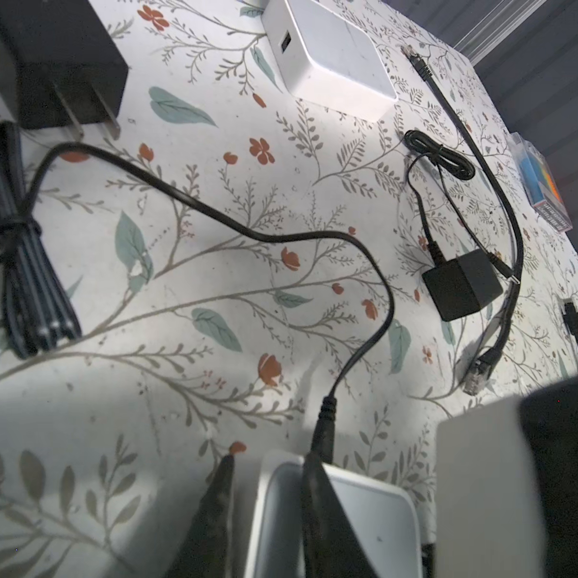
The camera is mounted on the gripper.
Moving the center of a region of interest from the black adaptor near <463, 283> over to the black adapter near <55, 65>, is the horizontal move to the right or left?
left

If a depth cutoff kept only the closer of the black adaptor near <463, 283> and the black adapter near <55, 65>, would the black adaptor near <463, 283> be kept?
no

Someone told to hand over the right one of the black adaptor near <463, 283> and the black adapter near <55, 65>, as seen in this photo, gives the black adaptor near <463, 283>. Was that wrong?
no

